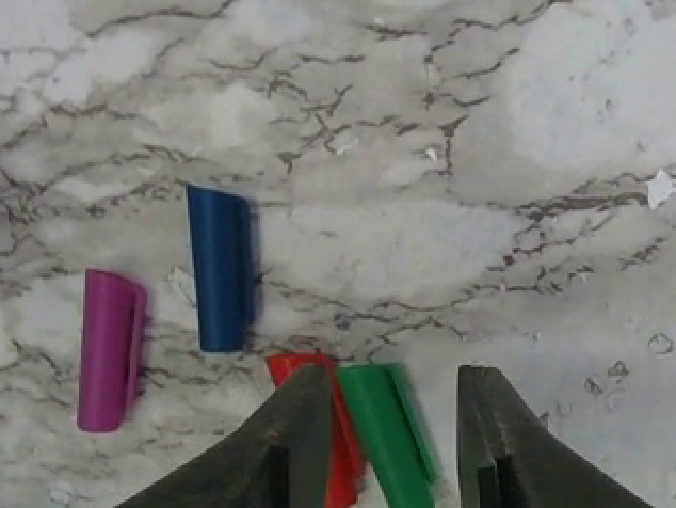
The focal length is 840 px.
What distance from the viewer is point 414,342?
21.0cm

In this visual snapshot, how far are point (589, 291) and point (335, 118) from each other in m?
0.076

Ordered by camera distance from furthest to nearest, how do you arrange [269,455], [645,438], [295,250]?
[295,250]
[645,438]
[269,455]

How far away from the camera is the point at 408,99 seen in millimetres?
207

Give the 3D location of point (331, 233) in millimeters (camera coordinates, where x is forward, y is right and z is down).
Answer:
(214, -1, -5)

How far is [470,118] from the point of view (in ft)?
0.668

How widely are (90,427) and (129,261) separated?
0.044 m

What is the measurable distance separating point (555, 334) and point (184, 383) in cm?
9.7

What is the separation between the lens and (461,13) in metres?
0.203

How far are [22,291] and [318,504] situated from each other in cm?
13.6

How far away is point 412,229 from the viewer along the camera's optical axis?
0.208 meters

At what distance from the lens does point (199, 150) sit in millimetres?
222

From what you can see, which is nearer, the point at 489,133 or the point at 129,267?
the point at 489,133

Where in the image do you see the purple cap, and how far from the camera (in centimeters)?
[111, 348], 22.1 centimeters

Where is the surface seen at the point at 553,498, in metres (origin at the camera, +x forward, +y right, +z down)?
(0.083, 0.022, 0.025)

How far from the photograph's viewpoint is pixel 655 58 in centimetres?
19.2

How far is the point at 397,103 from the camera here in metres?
0.208
